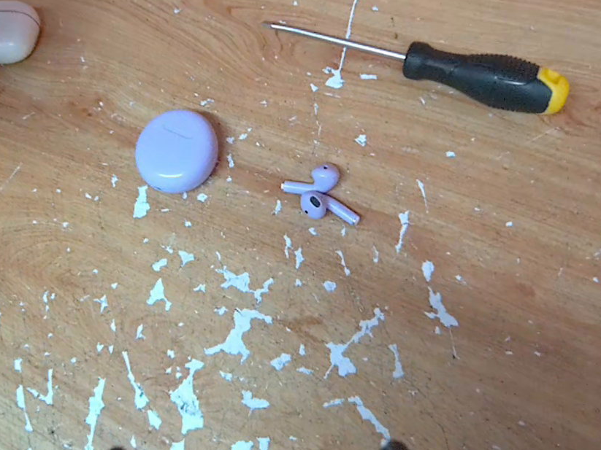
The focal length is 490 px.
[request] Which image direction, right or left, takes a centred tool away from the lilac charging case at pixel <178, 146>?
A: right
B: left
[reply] A
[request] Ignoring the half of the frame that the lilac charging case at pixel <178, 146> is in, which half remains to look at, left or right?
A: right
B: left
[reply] A
